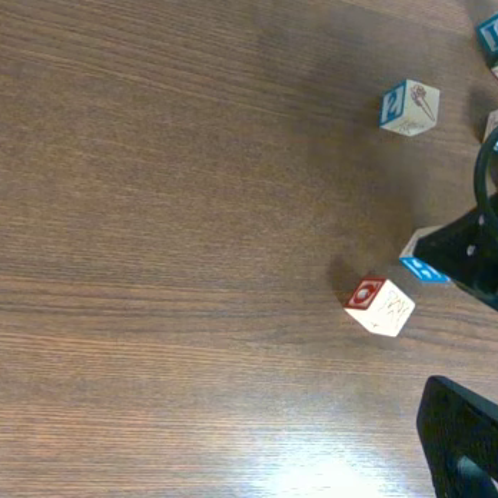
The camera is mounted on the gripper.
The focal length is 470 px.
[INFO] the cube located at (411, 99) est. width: 4.1 centimetres.
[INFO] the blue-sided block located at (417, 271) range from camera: 36.4 centimetres.
